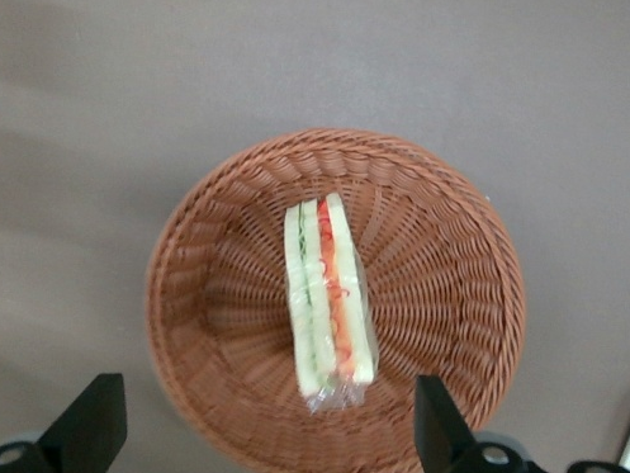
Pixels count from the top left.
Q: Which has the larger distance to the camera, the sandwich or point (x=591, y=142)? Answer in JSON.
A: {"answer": "point (x=591, y=142)"}
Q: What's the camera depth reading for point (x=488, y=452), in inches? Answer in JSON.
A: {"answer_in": 4.2}
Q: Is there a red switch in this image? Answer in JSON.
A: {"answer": false}
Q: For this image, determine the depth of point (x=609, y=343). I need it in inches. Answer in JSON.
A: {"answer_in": 17.1}
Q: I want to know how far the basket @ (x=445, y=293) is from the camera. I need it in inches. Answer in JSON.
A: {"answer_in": 16.3}
